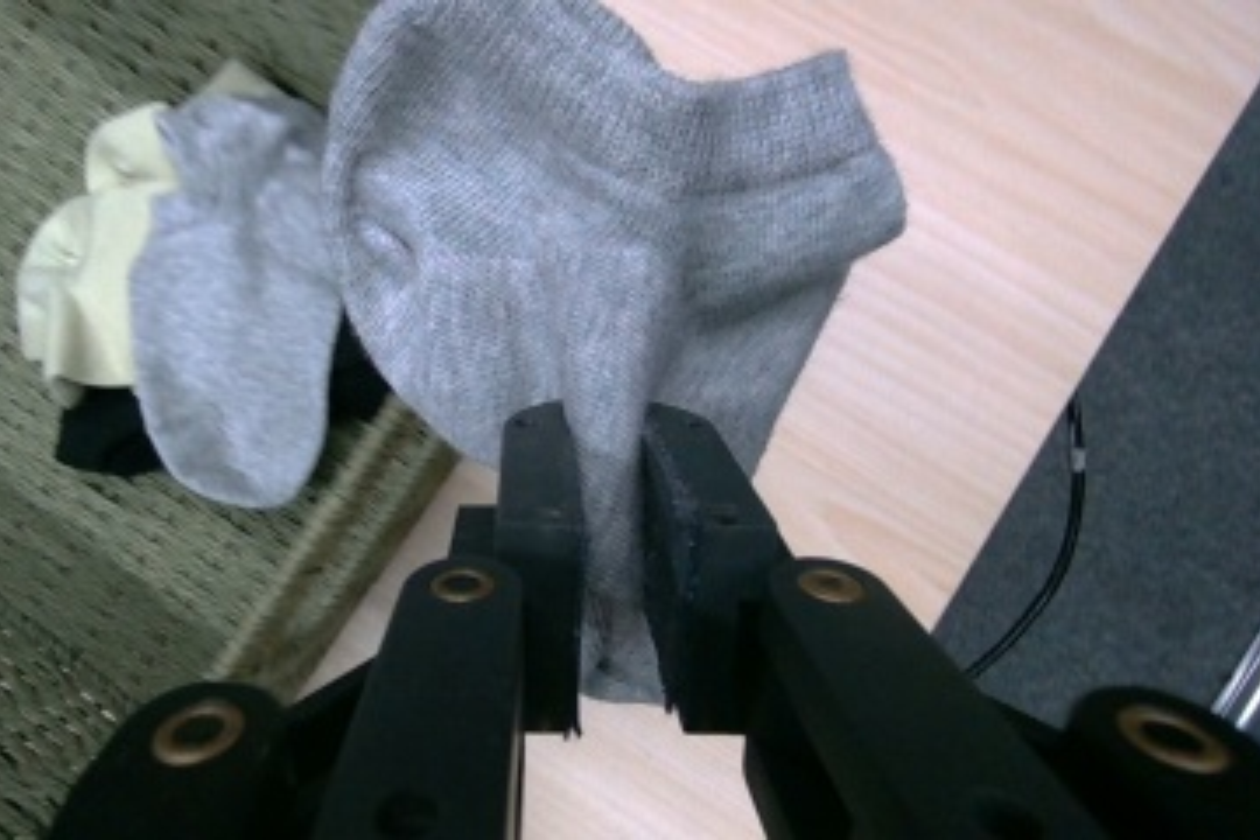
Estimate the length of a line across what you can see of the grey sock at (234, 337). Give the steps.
Real span ≈ 14.4 cm
Edges: (234, 99), (234, 502)
Span in the image = 502 - 99 = 403 px
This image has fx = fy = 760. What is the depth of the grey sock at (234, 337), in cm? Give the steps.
Depth = focal length · real span / span in the image = 760 · 14.4 / 403 = 27.2 cm
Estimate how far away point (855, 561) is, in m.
0.29
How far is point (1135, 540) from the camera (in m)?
0.92
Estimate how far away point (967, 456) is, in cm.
29.4
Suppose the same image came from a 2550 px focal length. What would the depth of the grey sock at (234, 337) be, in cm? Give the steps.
Depth = focal length · real span / span in the image = 2550 · 14.4 / 403 = 91.1 cm
